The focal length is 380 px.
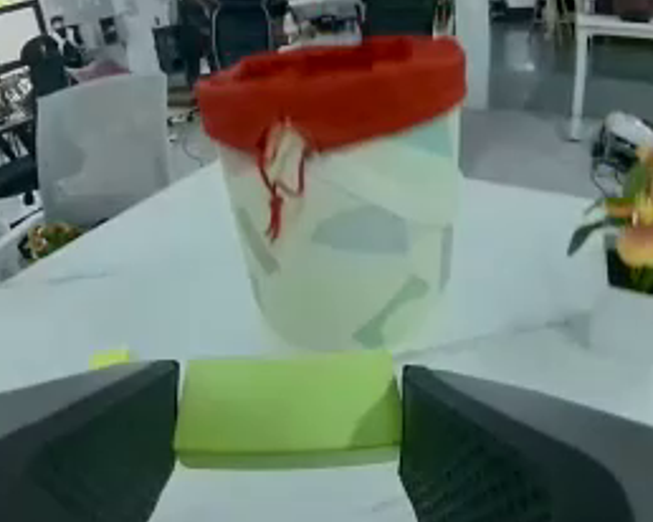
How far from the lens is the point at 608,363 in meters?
0.24

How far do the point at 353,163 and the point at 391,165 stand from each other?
0.02 metres

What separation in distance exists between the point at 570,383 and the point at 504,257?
5.41 inches

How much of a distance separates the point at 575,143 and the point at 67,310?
2.79m

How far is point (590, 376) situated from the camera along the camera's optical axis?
24.2cm

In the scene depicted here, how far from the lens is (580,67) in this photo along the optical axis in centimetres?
193.8

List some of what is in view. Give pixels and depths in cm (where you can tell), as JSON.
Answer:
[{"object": "lime-green toy block", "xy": [287, 406]}, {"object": "container", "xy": [337, 193], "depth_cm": 20.4}]

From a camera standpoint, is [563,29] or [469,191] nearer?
[469,191]

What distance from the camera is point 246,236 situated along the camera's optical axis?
25.6 cm

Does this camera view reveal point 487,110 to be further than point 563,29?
No

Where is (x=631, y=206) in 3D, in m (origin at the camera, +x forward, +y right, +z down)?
(0.198, 0.184, -0.025)

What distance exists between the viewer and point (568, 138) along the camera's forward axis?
227.3 cm

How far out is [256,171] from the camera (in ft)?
0.66

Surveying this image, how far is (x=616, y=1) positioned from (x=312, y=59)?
2.62 meters

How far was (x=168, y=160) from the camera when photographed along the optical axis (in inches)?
31.89

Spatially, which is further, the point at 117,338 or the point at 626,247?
the point at 117,338

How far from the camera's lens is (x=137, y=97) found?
78.0 cm

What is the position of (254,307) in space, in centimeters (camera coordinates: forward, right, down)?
(33.7, -6.3, 4.2)
